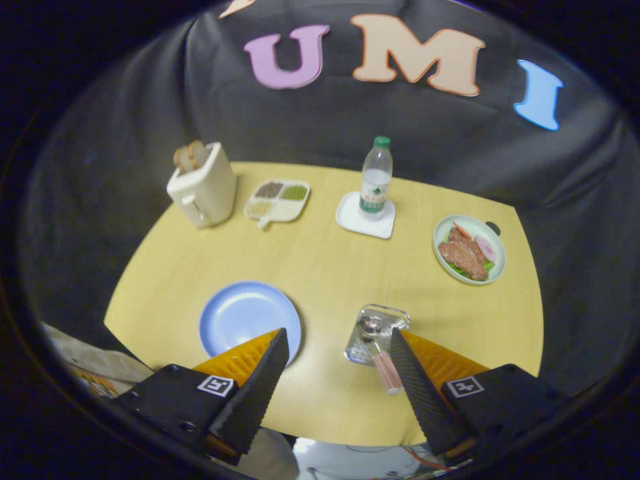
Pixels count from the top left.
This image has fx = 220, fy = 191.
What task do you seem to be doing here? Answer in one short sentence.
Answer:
I seem to be reaching for a utensil with a pink handle on a table set with food.
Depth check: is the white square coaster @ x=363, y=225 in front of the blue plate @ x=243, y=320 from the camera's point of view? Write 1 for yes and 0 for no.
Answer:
0
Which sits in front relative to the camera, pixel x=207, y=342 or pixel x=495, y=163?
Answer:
pixel x=207, y=342
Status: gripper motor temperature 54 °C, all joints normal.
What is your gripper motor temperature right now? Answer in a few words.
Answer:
54 °C
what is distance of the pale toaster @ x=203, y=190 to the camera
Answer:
It's about 446 mm away.
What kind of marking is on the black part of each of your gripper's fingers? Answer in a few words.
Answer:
A white-outlined square symbol
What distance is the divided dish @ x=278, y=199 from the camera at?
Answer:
The divided dish @ x=278, y=199 sits about 563 mm away.
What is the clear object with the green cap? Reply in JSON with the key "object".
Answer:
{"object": "bottle"}
